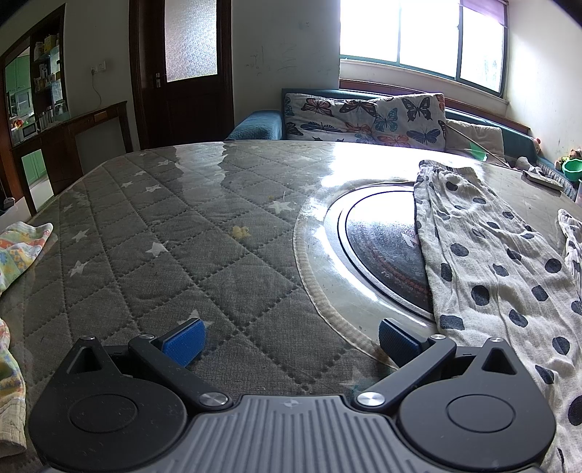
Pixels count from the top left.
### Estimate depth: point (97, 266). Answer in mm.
about 185 millimeters

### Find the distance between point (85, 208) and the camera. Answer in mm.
about 272 millimeters

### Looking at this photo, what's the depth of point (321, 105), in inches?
about 57.5 inches

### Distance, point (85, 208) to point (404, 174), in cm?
about 44.2 centimeters

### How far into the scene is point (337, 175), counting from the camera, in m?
about 0.336 meters

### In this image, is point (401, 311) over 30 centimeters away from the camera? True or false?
false

